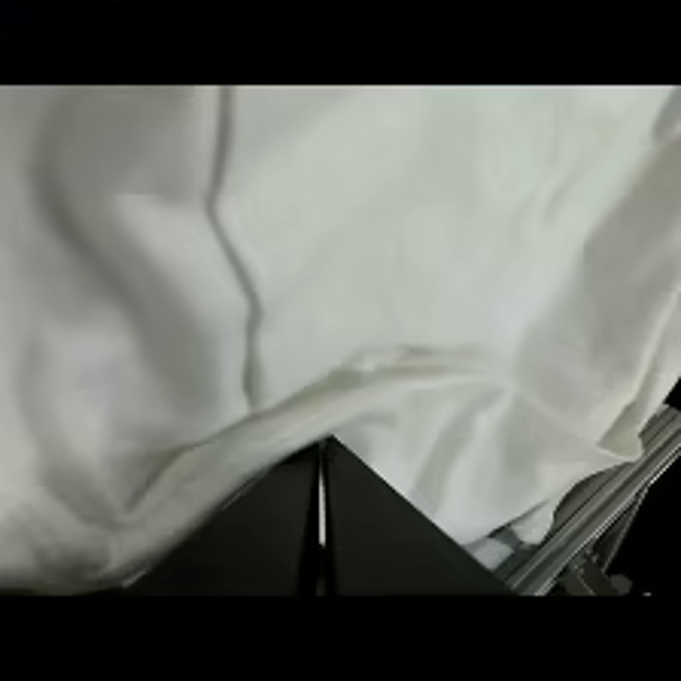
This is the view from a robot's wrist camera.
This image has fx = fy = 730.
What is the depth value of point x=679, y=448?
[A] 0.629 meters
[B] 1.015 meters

A

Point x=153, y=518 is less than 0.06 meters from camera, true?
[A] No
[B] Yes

A

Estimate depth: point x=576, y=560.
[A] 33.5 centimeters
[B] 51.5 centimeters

B

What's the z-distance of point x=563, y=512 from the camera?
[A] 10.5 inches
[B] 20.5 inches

B

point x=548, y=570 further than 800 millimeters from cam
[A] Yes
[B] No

B

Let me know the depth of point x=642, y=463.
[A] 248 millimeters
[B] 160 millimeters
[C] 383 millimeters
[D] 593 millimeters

D

